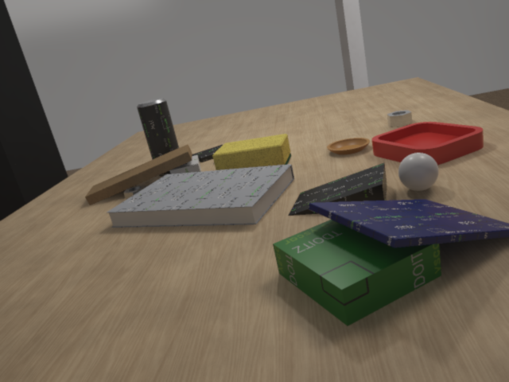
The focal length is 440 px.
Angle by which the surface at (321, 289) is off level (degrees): 90
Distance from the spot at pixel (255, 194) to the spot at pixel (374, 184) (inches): 5.6
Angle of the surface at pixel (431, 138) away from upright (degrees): 90
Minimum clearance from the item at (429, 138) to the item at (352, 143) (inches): 0.6
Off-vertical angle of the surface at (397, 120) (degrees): 1
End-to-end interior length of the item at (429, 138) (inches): 4.3
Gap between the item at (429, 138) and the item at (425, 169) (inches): 2.3
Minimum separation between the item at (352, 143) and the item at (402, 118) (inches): 4.0
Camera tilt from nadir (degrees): 71
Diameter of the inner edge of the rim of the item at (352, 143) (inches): 2.3
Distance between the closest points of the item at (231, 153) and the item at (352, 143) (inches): 2.5
